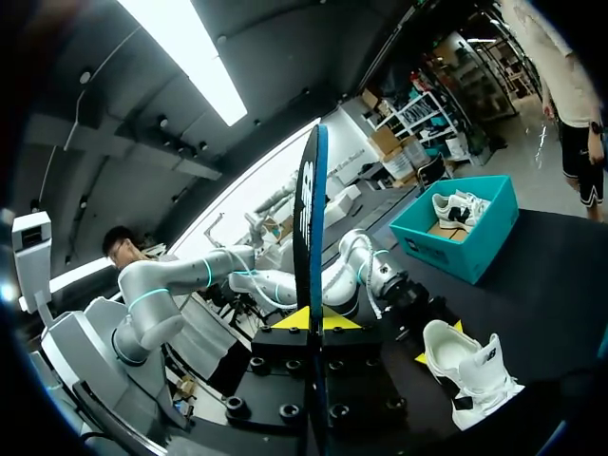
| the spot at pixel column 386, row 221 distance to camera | 4 ft. |
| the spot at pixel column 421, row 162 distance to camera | 8 ft. |
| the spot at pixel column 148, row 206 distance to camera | 11 ft. |
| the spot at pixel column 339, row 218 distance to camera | 7 ft. |
